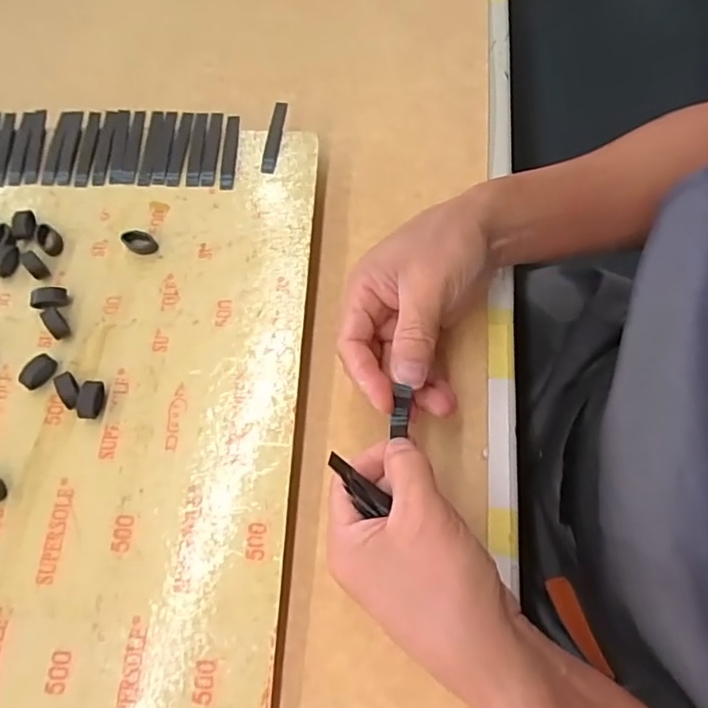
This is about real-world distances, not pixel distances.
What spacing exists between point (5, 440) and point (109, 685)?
0.145m

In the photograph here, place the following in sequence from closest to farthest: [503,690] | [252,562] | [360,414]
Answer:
[503,690] → [252,562] → [360,414]

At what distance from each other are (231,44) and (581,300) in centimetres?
37.4

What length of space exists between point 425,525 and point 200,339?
7.11 inches

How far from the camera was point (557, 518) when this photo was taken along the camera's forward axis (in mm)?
421

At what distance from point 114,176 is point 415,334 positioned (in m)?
0.248

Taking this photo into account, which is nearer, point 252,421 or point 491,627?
point 491,627

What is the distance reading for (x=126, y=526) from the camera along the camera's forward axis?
0.313 metres

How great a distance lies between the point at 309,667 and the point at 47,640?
0.437 feet

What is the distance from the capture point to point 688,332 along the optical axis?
28.5 cm

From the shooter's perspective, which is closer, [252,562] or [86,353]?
[252,562]

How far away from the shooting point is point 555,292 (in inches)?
20.02

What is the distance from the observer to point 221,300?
0.357m

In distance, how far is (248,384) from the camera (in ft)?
1.111

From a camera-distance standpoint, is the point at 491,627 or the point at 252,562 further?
the point at 252,562

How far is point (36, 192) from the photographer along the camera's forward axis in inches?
15.21

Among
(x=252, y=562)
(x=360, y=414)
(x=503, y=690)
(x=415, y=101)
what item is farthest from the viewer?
(x=415, y=101)

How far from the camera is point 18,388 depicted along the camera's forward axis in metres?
0.339

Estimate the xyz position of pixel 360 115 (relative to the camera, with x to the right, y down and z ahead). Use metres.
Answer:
(0.005, -0.186, 0.429)

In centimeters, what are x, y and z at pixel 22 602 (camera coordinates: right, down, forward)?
(-17.2, 12.8, 30.0)

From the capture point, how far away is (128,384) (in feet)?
1.113

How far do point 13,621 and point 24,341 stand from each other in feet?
0.516

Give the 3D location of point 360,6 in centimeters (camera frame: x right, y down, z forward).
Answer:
(0.5, -30.0, 47.0)
